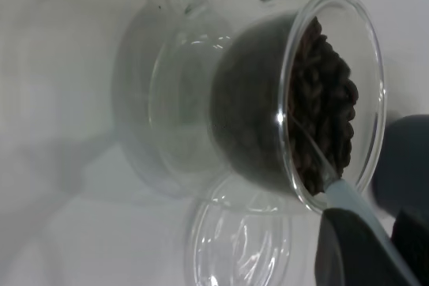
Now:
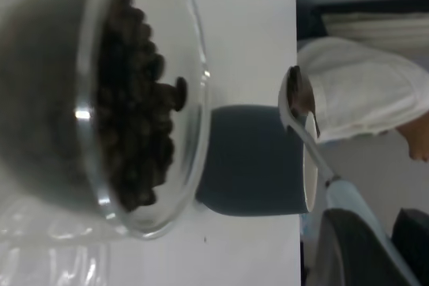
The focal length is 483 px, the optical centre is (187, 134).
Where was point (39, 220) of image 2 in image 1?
[241, 198]
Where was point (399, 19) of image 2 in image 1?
out of view
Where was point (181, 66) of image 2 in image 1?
[362, 83]
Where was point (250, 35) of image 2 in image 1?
out of view
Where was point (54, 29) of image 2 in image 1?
[264, 63]
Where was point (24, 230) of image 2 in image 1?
[230, 204]
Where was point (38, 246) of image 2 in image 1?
[239, 218]
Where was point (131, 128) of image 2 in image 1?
[314, 131]
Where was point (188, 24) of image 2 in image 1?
[370, 49]
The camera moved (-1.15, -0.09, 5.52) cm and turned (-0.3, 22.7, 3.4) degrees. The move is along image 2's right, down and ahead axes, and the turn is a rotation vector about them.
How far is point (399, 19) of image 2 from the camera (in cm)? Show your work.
In image 1: out of view, so can't triangulate
Estimated depth ≈ 108.4 cm
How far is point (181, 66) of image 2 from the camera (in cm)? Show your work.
In image 1: (362, 83)
Lens distortion: small
Corrected for the turn = (362, 83) rotated by (0.3, -22.7, -3.4) degrees = (160, 79)
Shift in x = 160 - 181 = -21 px
Pixels from centre = 160 - 187 = -27 px
Depth = (focal length · move right - pixels from centre · move ahead) / shift = (483 · (-1.15) - (-27) · 5.52) / (-21) = (-555.45 - (-149.04)) / (-21) = -406.41 / (-21) = 19.4 cm
